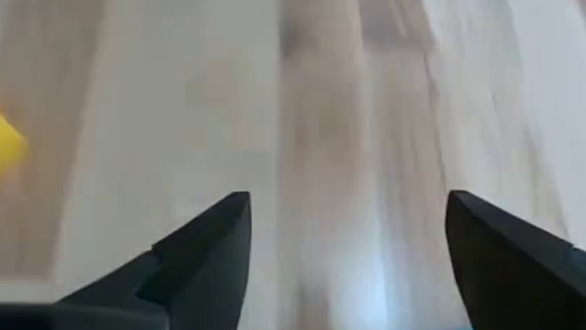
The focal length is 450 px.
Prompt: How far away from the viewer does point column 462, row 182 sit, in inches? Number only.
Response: 8.2

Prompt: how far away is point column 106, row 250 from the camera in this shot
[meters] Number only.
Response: 0.184

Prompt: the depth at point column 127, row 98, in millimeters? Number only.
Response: 209

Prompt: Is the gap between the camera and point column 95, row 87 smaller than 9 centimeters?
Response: nope

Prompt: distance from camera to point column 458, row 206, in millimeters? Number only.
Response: 97

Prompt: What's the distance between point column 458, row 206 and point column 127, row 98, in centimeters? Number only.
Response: 16.2

